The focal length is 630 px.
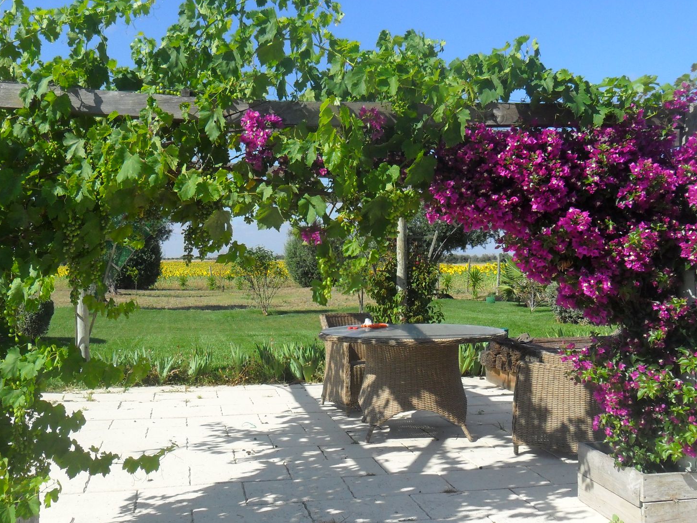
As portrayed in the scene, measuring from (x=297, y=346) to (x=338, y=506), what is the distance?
14.2 ft

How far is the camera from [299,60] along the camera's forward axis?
2805mm

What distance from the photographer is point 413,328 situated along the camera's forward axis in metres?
5.14

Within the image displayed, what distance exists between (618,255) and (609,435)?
909 millimetres

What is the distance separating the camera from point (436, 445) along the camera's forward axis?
463 centimetres

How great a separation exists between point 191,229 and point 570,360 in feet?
6.64

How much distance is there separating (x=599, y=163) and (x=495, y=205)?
489 millimetres

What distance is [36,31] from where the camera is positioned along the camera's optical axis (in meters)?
2.71

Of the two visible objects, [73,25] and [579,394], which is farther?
[579,394]

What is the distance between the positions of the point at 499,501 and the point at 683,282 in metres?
1.53

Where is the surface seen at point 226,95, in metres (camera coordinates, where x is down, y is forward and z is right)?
(-0.69, 2.62, -0.51)

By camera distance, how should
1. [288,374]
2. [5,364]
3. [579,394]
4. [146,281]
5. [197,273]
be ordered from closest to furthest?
[5,364] → [579,394] → [288,374] → [146,281] → [197,273]

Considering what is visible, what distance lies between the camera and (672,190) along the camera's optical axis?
288 centimetres

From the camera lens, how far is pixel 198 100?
2.56m

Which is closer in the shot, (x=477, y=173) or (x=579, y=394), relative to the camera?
(x=477, y=173)

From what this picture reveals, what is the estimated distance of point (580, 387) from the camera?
407cm

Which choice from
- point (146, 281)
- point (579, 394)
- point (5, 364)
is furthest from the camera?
point (146, 281)

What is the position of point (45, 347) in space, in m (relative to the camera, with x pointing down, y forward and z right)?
(0.32, 2.28, -1.12)

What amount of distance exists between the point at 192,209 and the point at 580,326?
35.6 ft

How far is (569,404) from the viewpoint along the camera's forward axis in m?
4.13

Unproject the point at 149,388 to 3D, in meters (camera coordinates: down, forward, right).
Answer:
(1.36, 6.64, -2.14)

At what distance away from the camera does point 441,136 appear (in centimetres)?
286

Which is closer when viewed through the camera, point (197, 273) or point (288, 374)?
point (288, 374)
